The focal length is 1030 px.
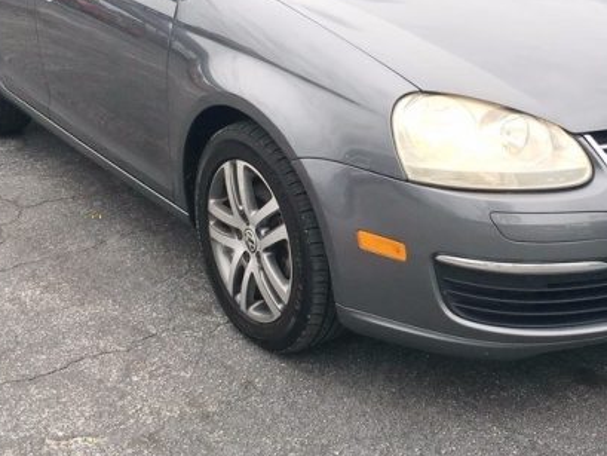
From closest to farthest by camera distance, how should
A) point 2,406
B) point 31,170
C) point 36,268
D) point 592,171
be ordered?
point 592,171 → point 2,406 → point 36,268 → point 31,170

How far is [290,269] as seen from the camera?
9.61 feet

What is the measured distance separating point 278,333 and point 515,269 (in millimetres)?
811

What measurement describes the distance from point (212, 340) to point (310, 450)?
0.67m

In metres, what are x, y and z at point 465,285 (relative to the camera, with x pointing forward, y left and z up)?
(2.58, -0.40, -0.14)

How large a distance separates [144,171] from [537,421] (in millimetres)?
1609

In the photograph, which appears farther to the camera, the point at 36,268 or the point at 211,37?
the point at 36,268

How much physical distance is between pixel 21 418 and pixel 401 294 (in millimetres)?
1085

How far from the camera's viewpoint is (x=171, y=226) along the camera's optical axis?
4.12 meters

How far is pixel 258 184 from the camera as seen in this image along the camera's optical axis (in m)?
3.00

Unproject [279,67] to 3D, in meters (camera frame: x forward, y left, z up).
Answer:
(2.83, 0.07, 0.44)

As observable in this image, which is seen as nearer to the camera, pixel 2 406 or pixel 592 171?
pixel 592 171

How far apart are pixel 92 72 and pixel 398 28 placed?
1.42m

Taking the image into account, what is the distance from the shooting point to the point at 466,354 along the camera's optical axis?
8.72ft

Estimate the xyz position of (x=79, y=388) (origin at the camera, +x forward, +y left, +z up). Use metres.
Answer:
(3.02, 0.63, -0.45)

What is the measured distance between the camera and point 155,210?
4.30m

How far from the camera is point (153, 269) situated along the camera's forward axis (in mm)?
3762

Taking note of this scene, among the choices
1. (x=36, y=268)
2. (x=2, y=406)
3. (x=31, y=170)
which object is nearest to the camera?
(x=2, y=406)

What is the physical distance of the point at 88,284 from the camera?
12.1 feet

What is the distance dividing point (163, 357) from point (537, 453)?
1.16 meters

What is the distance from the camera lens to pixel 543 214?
2.48m

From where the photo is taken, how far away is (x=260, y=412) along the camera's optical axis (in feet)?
9.40
